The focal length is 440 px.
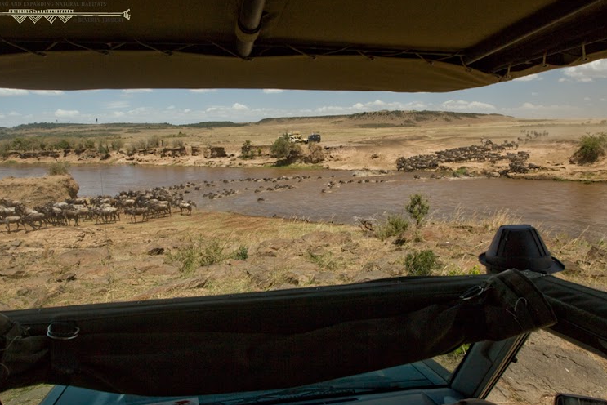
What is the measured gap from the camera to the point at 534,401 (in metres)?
3.14

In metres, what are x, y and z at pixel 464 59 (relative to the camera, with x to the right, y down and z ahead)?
(1.22, -1.09, 3.33)

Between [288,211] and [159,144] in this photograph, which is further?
[159,144]

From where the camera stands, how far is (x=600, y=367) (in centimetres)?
363

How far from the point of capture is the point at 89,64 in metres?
2.87

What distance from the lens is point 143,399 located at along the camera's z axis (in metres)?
1.66

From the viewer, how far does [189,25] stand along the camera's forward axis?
255 cm

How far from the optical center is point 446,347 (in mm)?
1381

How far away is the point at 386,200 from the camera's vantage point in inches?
765

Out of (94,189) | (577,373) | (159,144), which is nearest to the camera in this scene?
(577,373)

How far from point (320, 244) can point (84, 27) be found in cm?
736

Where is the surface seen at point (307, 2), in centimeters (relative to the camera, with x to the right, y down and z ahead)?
(2, -106, 232)

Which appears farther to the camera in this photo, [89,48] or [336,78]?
[336,78]

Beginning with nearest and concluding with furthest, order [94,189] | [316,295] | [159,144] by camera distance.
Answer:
[316,295], [94,189], [159,144]

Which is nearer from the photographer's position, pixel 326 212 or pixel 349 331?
pixel 349 331

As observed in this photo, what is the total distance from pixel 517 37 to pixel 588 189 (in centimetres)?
2262

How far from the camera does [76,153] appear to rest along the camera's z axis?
4571 cm

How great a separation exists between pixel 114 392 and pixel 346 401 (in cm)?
93

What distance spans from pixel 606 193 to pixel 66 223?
22822mm

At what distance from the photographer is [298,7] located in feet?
7.75

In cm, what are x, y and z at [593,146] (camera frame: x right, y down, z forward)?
(1760, -340, 2696)

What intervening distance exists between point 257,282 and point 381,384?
483cm

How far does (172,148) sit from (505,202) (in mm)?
33777
